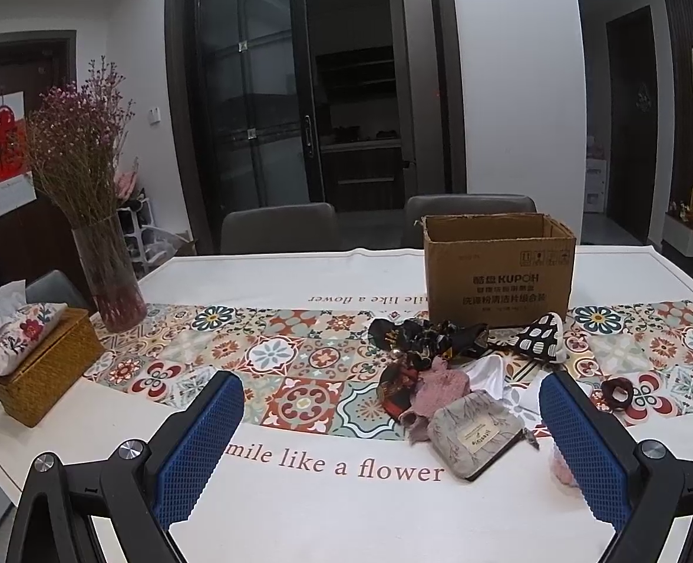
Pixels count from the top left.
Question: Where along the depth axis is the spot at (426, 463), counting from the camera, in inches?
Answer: About 13.7in.

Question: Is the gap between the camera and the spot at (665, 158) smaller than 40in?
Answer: No.

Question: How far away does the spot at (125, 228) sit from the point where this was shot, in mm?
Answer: About 1893mm.

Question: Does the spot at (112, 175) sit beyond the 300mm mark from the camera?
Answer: Yes.

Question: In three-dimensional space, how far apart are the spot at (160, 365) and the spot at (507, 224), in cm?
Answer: About 66.7cm.

